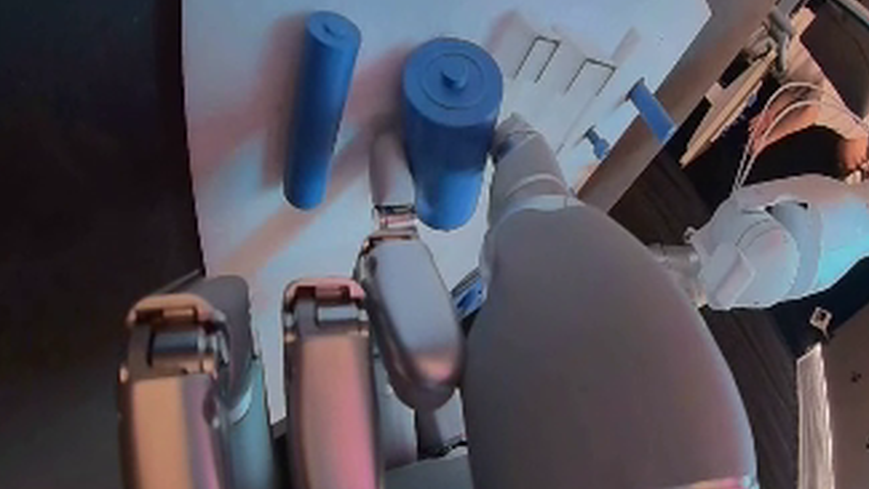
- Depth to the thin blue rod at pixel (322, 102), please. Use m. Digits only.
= 0.085
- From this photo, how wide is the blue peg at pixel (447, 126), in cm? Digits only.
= 2.9
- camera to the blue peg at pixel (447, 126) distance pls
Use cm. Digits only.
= 10.5
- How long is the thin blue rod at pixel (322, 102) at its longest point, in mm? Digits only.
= 50
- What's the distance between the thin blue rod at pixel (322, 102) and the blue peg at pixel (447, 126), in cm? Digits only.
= 3.7
